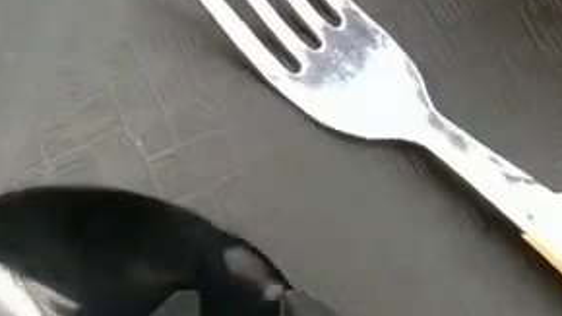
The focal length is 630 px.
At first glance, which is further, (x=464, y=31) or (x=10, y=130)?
(x=464, y=31)

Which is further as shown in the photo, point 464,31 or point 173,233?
point 464,31

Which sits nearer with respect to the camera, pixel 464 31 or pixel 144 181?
pixel 144 181

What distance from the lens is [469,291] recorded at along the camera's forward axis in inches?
4.86

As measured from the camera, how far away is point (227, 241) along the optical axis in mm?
113

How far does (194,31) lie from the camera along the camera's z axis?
12.5cm

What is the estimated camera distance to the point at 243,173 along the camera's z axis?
0.394ft

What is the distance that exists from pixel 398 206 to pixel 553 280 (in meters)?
0.033

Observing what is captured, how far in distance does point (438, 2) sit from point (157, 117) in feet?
0.207

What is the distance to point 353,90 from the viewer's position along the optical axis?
0.420 feet

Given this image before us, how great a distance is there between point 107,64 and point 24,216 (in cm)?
3.4

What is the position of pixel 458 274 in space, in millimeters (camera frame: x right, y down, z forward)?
(33, 22, 124)

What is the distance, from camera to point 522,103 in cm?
13.7

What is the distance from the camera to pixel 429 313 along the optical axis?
0.121 meters

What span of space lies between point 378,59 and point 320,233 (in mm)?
37

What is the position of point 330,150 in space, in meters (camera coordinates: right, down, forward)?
(0.009, -0.001, 0.125)

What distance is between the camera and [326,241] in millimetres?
120

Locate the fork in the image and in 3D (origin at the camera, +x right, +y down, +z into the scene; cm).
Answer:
(373,70), at (1.7, -1.7, 13.0)
